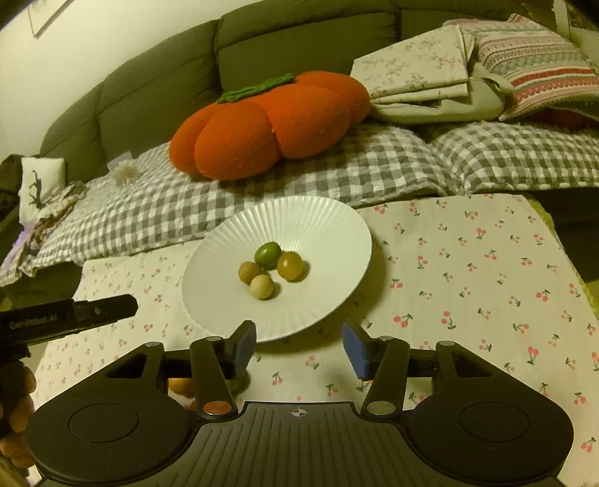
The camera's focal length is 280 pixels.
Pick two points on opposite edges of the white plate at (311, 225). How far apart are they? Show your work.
Physical size ~ 20.2 cm
Edges: (189, 316), (364, 221)
Apparent size = sqrt((364 - 189)**2 + (316 - 221)**2) = 199 px
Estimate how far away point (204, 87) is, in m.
0.740
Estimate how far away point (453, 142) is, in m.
0.390
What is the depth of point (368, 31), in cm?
57.2
